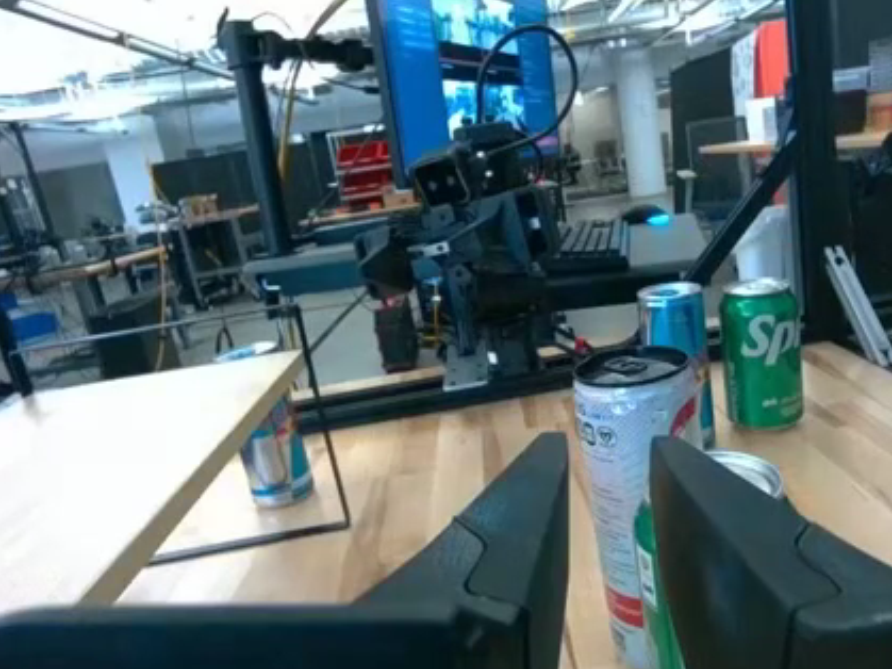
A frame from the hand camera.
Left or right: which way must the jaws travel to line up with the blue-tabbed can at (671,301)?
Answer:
right
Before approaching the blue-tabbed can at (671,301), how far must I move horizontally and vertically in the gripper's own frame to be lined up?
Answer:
3.2 inches to the right and 3.5 inches down
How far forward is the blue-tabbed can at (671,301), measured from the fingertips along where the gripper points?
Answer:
15.6 inches
